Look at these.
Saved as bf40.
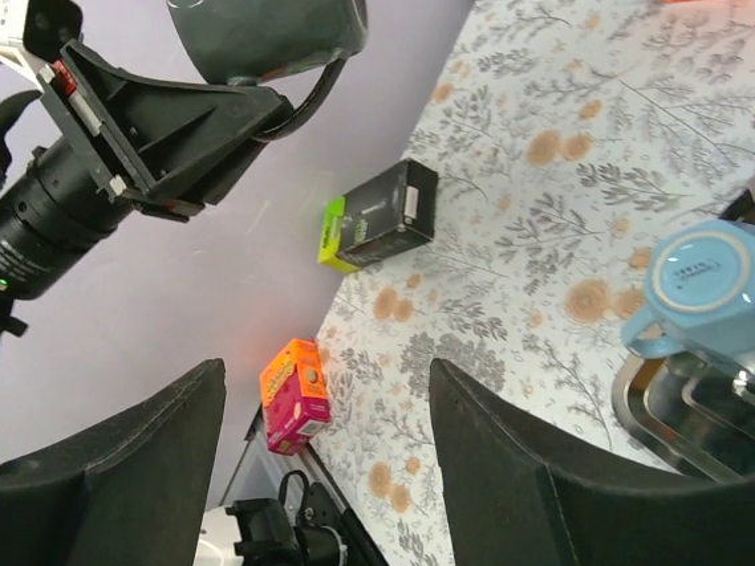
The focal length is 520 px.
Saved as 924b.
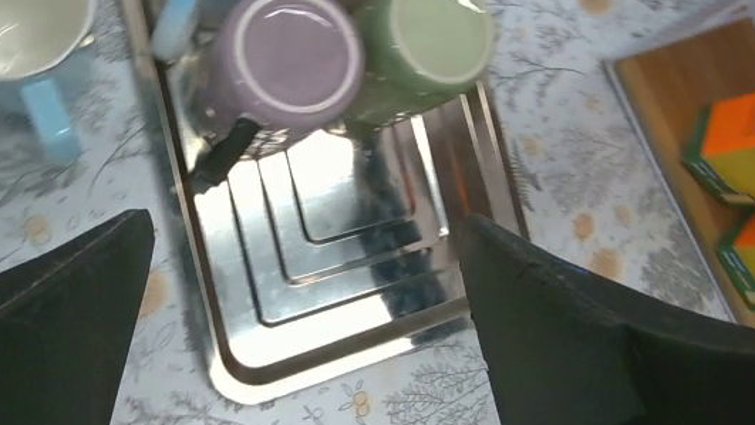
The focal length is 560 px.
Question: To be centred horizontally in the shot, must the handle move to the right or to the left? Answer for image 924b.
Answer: right

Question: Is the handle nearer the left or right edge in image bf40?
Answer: right

